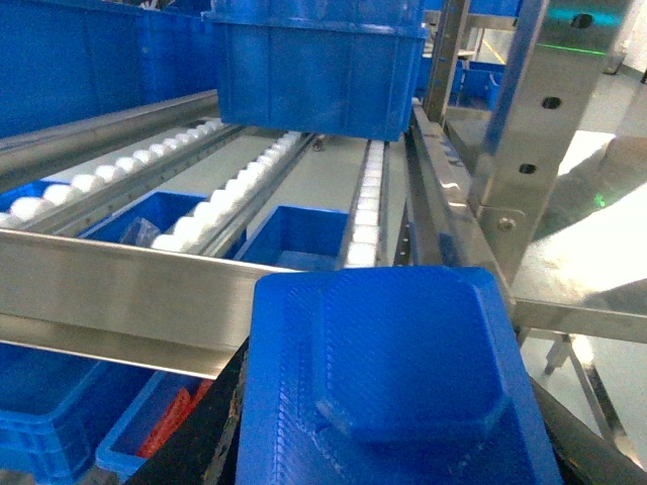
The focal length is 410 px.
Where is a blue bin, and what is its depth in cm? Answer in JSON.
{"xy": [315, 66], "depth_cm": 63.0}
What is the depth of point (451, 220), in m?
0.334
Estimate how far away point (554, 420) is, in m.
0.067
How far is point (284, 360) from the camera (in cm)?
6.4
